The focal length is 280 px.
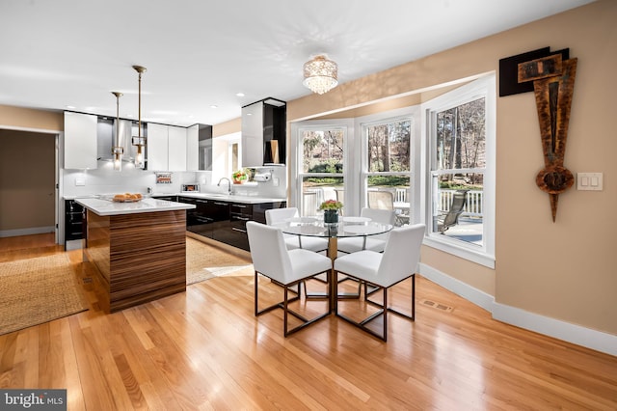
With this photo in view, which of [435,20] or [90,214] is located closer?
[435,20]

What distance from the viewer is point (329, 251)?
2.72 m

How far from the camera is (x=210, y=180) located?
653 cm

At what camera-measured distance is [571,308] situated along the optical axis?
6.87 feet

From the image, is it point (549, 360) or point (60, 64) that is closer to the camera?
point (549, 360)

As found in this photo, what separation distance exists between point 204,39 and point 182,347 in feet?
8.24

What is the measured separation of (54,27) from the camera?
2.27 meters

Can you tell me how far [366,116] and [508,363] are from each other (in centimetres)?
317

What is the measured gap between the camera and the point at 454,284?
2982mm

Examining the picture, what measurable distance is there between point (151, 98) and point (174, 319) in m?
3.36

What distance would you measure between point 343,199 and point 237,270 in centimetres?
181

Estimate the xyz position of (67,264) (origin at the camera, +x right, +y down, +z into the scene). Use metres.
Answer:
(-3.43, 0.84, 4.04)

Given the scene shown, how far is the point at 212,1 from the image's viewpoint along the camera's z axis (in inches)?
76.7

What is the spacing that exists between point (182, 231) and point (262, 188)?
213cm

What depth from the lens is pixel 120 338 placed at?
216cm

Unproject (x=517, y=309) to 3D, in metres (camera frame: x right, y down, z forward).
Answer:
(1.71, 0.85, 2.32)

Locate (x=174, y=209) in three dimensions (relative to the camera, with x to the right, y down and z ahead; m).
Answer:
(-1.41, 0.05, 2.97)

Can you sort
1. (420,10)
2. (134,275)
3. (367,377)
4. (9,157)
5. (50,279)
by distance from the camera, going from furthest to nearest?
(9,157), (50,279), (134,275), (420,10), (367,377)

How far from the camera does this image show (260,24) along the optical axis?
7.34 ft

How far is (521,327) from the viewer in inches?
90.1

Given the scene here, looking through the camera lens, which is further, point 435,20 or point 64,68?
point 64,68

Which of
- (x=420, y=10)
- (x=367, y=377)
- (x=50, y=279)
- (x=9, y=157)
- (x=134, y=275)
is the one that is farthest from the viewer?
(x=9, y=157)

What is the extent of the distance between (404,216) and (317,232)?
1.90 meters
